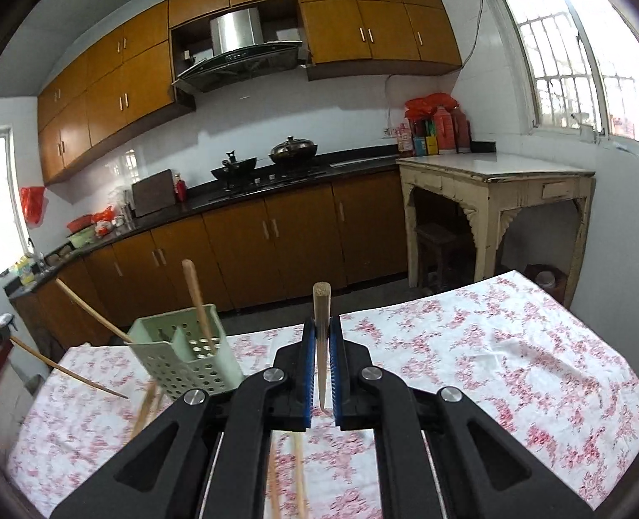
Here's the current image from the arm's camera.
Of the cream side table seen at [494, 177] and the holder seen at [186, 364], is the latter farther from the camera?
No.
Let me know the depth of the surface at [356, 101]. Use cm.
167 centimeters.
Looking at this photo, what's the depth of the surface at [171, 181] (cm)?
171 centimeters.
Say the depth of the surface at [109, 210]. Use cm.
167 centimeters.
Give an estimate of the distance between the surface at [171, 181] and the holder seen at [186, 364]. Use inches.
75 inches.
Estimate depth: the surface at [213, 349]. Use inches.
11 inches.
